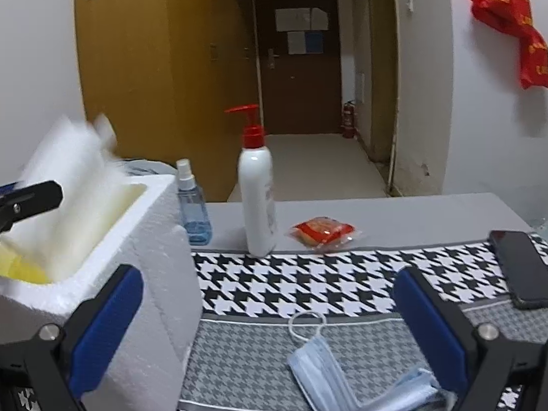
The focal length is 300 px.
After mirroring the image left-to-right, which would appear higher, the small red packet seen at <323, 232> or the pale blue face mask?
The small red packet

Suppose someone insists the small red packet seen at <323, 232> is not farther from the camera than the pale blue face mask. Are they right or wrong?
Wrong

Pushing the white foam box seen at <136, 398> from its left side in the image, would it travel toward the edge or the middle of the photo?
The middle

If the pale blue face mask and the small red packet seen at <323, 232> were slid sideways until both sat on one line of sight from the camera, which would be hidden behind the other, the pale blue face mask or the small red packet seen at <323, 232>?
The small red packet

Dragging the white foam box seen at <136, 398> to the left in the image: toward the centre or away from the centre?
Away from the centre

